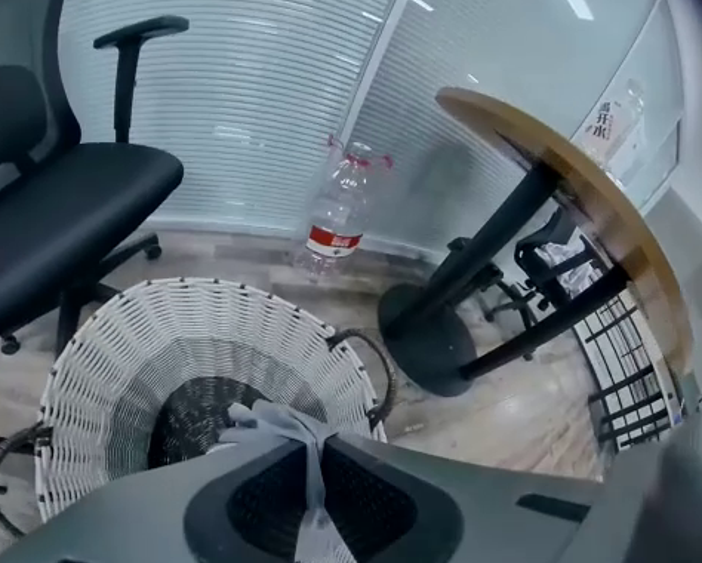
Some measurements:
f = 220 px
| basket pixel | (120,384) |
